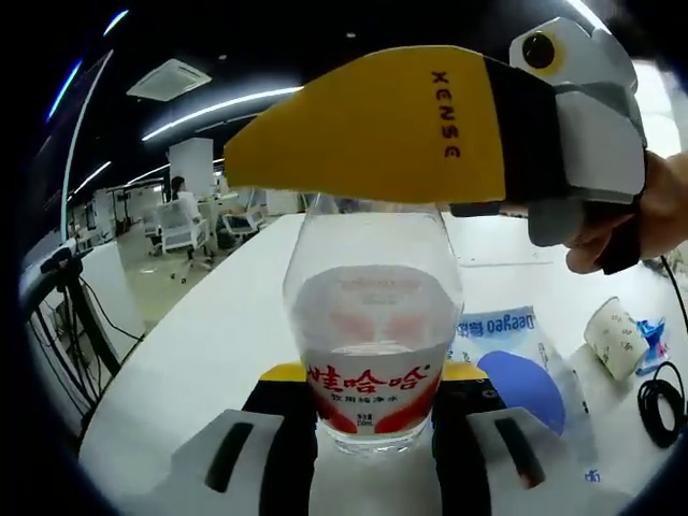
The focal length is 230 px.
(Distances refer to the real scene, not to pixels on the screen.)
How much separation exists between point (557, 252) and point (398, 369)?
2.299 feet

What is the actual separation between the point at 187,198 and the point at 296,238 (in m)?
2.183

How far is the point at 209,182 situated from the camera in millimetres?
4115

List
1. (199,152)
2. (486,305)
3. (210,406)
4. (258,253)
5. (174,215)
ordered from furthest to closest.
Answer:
(199,152)
(174,215)
(258,253)
(486,305)
(210,406)

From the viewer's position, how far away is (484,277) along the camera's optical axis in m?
0.351

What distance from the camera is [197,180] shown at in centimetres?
380.6

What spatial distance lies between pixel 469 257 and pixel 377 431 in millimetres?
427

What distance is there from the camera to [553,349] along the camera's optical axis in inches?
6.95

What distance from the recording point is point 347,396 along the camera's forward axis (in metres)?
0.068

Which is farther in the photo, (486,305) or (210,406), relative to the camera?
(486,305)

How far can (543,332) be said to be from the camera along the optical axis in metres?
0.206

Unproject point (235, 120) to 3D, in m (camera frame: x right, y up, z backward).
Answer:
(-3.161, 3.499, -4.006)

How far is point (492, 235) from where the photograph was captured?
2.021 feet

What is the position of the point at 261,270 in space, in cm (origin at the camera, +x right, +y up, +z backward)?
(-19.0, -0.9, -38.2)

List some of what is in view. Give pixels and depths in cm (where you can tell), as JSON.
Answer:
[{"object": "blue disc", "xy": [524, 387], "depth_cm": 12.9}, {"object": "tipped paper cup", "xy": [616, 339]}, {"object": "clear water bottle", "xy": [371, 355]}, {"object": "black cable", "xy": [659, 391]}, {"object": "white table", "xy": [204, 355], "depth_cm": 17.9}]

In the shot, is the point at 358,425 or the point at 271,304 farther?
the point at 271,304

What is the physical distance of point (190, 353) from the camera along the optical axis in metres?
0.176

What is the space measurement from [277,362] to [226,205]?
3104mm
